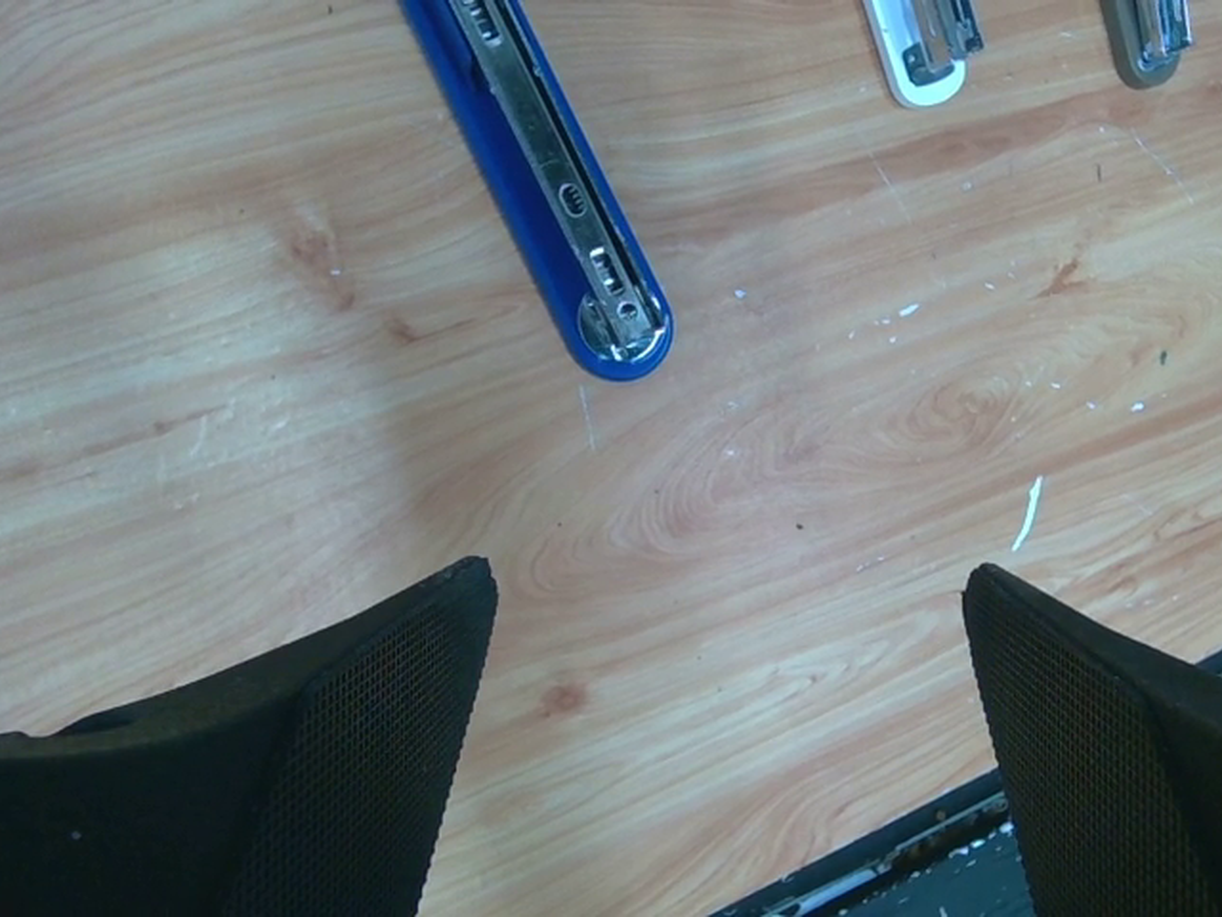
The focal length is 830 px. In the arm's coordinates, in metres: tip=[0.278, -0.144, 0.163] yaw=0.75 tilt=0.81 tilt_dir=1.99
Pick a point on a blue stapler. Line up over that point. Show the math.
Blue stapler: pixel (493, 75)
Going straight down, the gripper lands at: (593, 469)
Gap right in the image ≈ -0.034 m
Gap up in the image ≈ 0.122 m
Image right, in the arm's axes = (cos(yaw), sin(yaw)) = (cos(0.75), sin(0.75)) = (0.732, 0.682)
Image up, in the arm's axes = (-sin(yaw), cos(yaw)) = (-0.682, 0.732)
Move = gap right × image right + gap up × image up = -0.034 × (0.732, 0.682) + 0.122 × (-0.682, 0.732) = (-0.108, 0.066) m
Goal = tip + move = (0.278, -0.144) + (-0.108, 0.066) = (0.170, -0.078) m
Distance to move = √((-0.108)² + 0.066²) = 0.127 m
Lined up to begin with (within 0.02 m)? 0.127 ≥ 0.02, so no
